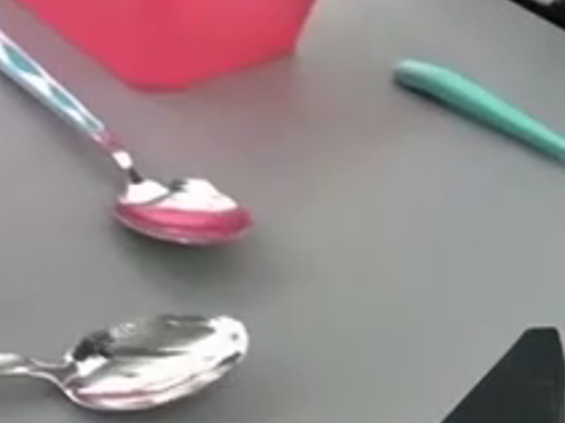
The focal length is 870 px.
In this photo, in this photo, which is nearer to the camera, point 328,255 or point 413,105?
point 328,255

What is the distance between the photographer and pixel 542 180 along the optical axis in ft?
1.47

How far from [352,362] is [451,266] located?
0.08 meters

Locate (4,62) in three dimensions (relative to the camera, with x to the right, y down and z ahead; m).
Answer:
(-0.115, -0.064, 0.417)

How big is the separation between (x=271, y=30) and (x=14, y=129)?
0.14 m

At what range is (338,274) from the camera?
367 mm

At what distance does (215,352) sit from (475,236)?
152 mm

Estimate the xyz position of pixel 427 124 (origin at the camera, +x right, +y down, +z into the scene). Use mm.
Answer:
(78, -47, 466)

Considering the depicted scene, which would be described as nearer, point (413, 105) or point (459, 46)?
point (413, 105)

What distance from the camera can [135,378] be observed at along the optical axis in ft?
0.97

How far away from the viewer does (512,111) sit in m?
0.47

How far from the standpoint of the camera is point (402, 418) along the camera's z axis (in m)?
0.32

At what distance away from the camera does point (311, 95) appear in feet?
1.53

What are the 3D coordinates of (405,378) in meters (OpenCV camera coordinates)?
(0.047, 0.064, 0.330)

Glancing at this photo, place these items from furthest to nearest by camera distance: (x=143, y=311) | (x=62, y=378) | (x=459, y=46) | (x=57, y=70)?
(x=459, y=46) > (x=57, y=70) > (x=143, y=311) > (x=62, y=378)

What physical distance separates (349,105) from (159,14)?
0.352ft

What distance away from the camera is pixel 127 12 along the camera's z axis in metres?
0.41

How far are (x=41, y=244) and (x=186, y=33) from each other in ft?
0.41

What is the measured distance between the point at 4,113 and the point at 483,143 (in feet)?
0.74

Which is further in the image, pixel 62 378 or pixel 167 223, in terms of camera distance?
pixel 167 223

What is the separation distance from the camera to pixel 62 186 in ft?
1.24

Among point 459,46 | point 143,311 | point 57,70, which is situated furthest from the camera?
point 459,46

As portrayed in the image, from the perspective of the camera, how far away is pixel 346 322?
0.35 metres
